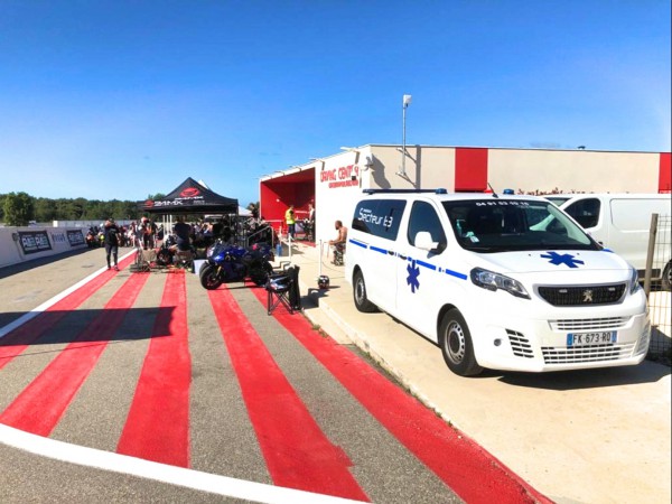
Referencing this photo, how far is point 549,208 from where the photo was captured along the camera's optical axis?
19.4 ft

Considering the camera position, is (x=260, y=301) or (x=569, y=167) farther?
(x=569, y=167)

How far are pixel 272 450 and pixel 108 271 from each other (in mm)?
14454

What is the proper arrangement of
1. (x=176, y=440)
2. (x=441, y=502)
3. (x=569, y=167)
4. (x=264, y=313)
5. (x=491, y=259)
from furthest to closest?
(x=569, y=167) → (x=264, y=313) → (x=491, y=259) → (x=176, y=440) → (x=441, y=502)

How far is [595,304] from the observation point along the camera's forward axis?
4.37m

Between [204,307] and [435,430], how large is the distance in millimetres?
6731

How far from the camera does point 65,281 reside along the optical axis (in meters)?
13.9

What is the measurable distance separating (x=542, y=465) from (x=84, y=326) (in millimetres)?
7608

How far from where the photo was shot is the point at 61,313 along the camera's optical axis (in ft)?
30.5

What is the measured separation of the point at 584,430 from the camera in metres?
3.83

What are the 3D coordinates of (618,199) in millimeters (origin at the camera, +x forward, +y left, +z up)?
(9797, -5969, 1099)

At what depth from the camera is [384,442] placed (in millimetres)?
3879

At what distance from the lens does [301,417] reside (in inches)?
173

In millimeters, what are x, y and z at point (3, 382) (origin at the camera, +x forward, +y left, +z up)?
(5355, 3832, -1506)

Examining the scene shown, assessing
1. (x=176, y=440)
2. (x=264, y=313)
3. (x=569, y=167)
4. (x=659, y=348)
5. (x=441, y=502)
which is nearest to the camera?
(x=441, y=502)

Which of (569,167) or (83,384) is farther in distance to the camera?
(569,167)

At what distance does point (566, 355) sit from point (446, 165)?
13.0 meters

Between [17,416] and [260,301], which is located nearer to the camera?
[17,416]

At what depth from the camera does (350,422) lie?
4254mm

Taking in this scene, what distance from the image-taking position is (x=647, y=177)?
734 inches

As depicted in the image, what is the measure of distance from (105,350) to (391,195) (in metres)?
4.86

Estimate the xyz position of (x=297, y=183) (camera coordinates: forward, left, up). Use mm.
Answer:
(34281, 2854, 5088)

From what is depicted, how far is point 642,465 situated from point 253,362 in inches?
170
